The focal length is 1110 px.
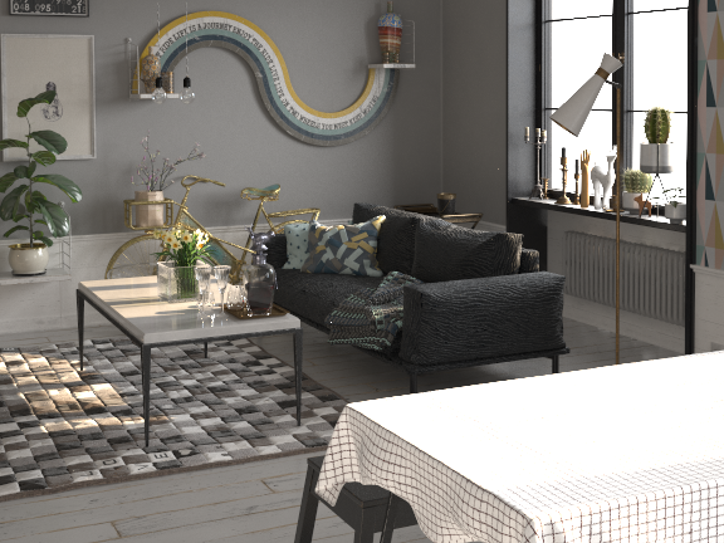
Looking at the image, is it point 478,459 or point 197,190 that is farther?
point 197,190

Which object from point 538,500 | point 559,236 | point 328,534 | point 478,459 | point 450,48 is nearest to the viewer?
point 538,500

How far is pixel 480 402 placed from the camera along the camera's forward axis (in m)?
2.74

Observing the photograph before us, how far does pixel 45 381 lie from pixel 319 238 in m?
1.86

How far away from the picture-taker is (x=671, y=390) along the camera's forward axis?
111 inches

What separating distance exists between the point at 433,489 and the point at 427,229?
409cm

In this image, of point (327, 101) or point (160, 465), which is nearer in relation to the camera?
point (160, 465)

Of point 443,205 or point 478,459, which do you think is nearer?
point 478,459

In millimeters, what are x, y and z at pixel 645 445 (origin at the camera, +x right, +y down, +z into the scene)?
(602, 366, 2413)

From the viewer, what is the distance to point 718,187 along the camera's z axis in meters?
5.72

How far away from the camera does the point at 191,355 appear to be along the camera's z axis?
21.3 feet

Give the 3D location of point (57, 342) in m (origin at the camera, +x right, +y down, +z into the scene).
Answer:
(-1.86, 0.42, 6.92)

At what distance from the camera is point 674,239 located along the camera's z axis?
255 inches

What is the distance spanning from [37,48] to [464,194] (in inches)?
124

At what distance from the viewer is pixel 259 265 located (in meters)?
5.09

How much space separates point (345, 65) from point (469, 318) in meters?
3.08

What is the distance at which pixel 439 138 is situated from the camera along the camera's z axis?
8311 millimetres

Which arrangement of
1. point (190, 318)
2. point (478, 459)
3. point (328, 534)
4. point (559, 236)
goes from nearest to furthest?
point (478, 459) → point (328, 534) → point (190, 318) → point (559, 236)

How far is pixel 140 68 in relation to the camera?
725 centimetres

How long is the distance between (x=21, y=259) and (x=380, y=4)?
308 cm

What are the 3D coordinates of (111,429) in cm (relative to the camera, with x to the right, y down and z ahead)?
(-112, 70, 511)

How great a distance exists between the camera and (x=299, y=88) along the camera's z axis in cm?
778

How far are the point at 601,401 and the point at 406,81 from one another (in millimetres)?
5663
